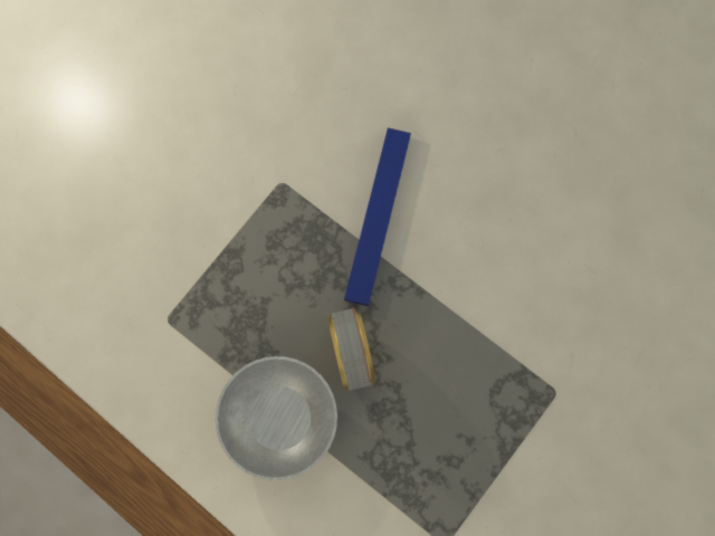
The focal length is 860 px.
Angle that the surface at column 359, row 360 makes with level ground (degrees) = 23
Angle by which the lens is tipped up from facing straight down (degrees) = 11
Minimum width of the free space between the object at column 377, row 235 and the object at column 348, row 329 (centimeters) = 1.9
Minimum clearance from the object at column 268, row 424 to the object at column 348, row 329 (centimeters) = 1.3
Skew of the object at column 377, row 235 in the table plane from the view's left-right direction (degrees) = 76
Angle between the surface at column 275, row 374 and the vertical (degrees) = 42
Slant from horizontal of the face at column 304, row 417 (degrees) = 3
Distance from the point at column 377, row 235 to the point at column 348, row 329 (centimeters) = 13.9
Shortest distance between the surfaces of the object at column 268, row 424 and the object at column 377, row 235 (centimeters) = 8.9
